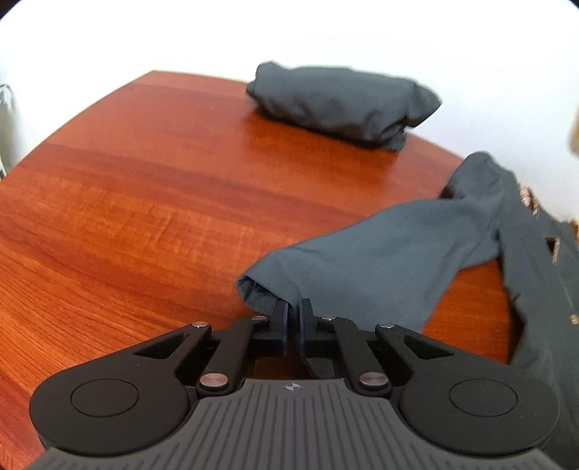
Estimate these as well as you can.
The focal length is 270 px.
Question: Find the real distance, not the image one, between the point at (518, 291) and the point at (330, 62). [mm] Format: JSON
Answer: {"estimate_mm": 544}

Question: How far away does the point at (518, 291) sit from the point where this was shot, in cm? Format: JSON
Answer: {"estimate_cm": 28.4}

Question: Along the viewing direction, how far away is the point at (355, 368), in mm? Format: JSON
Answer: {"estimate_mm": 68}

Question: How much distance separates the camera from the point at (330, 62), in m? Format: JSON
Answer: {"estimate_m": 0.472}

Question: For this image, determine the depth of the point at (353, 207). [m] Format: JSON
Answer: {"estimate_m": 0.310}

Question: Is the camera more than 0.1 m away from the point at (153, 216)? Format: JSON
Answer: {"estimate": true}

